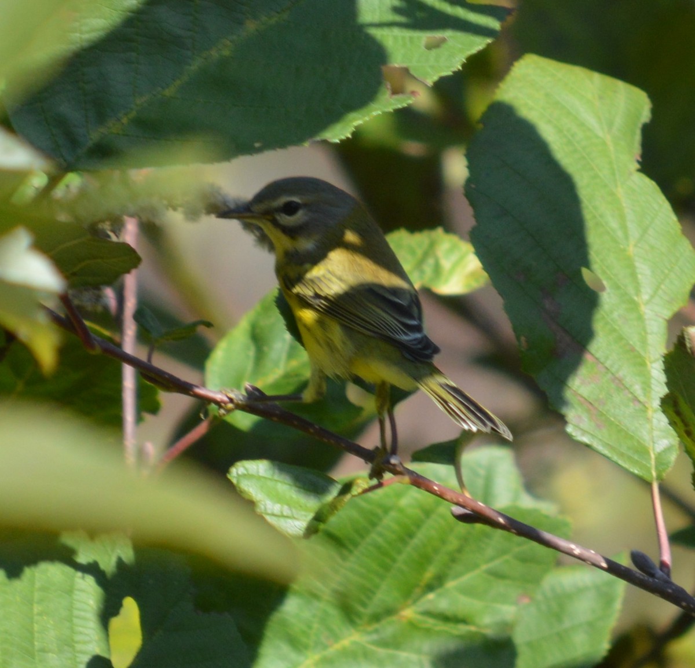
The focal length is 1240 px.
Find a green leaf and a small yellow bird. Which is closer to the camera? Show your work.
Green leaf: pixel (409, 584), depth ≈ 33.5 cm
Small yellow bird: pixel (351, 299), depth ≈ 42.6 cm
Compare the depths: 33.5 < 42.6
Closer: green leaf
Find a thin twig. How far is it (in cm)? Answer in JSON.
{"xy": [129, 347], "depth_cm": 34.2}
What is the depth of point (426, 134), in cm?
46.6
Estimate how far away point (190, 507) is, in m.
0.170
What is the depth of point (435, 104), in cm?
51.8
